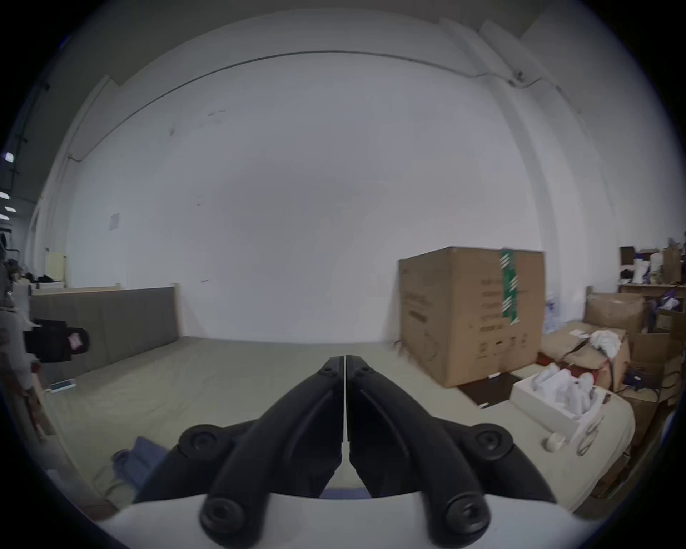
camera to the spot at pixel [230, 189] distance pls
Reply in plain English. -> Relative to the camera, the spot at pixel [230, 189] sits at a depth of 116.5 cm.
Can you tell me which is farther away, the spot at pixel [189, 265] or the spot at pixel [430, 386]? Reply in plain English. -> Between the spot at pixel [189, 265] and the spot at pixel [430, 386], the greater distance from the camera belongs to the spot at pixel [189, 265].
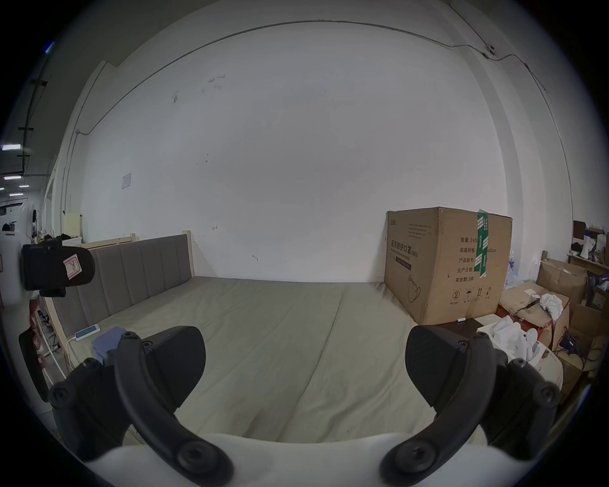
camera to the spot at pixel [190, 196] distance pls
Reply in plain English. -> Relative to the camera, the spot at pixel [190, 196] sits at a depth of 126.6 cm.
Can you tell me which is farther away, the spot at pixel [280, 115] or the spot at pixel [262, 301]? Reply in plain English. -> Between the spot at pixel [280, 115] and the spot at pixel [262, 301], the greater distance from the camera belongs to the spot at pixel [280, 115].
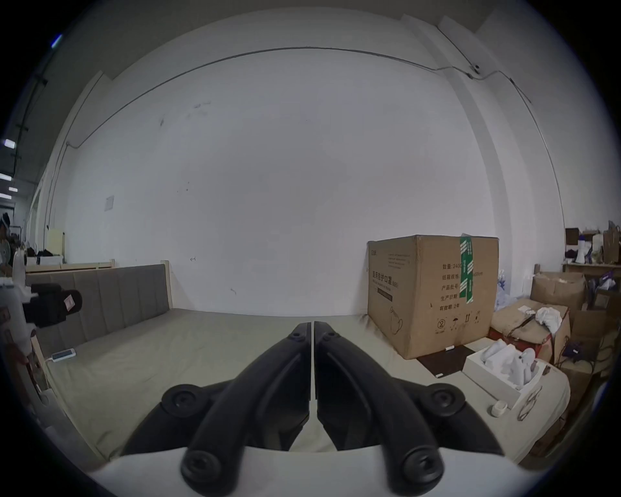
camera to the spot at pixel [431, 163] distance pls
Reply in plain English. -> Relative to the camera, the spot at pixel [431, 163] sits at a depth of 118.1 cm.
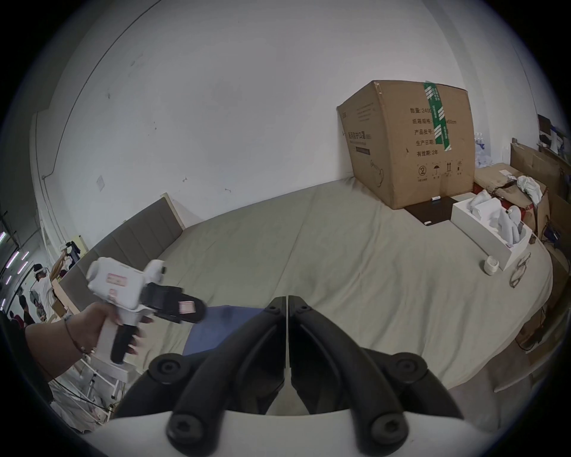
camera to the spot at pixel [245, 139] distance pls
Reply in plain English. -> Relative to the camera, the spot at pixel [245, 139] sits at a depth of 103.9 cm.
